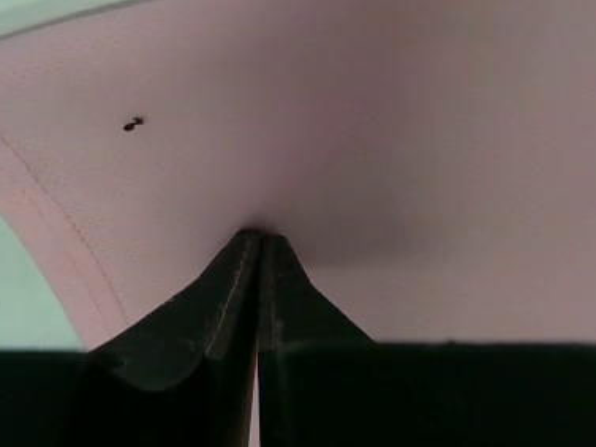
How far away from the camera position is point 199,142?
136mm

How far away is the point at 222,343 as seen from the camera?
0.270 feet

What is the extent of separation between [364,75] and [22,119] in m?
0.08

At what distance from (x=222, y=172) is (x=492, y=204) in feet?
0.20

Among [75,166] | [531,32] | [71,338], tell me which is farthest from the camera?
[71,338]

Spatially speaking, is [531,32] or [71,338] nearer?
[531,32]

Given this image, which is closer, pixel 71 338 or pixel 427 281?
pixel 427 281

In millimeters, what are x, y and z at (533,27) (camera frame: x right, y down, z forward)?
(46, -38, 118)

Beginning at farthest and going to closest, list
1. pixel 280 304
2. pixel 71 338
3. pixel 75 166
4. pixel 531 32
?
1. pixel 71 338
2. pixel 75 166
3. pixel 531 32
4. pixel 280 304

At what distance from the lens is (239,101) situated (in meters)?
0.13

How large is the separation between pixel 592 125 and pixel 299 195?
6.4 centimetres

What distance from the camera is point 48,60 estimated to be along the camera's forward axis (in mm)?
128

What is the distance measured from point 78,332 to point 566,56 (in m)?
0.14

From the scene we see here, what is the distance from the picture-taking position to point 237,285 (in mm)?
107

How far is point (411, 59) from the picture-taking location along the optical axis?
0.403ft

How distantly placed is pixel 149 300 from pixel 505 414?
138 mm

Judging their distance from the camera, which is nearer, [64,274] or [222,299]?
[222,299]

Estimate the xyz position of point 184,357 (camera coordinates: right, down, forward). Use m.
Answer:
(-0.014, 0.016, 0.076)

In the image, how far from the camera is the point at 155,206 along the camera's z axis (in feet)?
0.48

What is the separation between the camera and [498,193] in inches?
5.44

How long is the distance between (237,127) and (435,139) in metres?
0.04

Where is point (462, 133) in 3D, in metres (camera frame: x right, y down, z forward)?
(0.035, -0.019, 0.131)

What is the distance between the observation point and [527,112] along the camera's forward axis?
12.7cm
